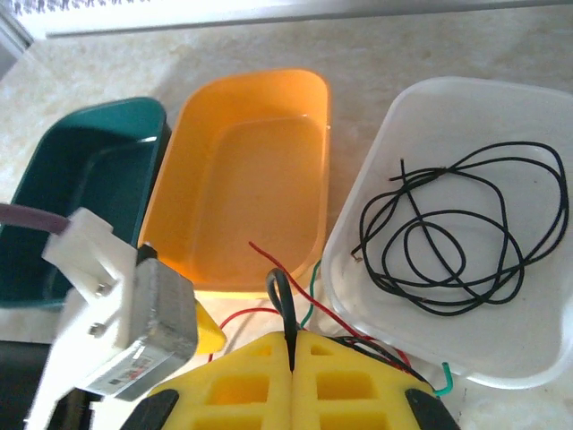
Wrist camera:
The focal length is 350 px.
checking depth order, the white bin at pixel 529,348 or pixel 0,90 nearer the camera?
The white bin at pixel 529,348

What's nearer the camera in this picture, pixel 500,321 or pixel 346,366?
Pixel 346,366

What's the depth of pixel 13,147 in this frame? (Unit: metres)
0.529 meters

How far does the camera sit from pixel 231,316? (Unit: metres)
0.320 meters

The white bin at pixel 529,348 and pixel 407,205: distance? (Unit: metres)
0.148 meters

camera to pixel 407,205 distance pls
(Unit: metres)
0.334 meters

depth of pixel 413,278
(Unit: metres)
0.300 meters

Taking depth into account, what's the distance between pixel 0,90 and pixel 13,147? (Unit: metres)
0.180 meters

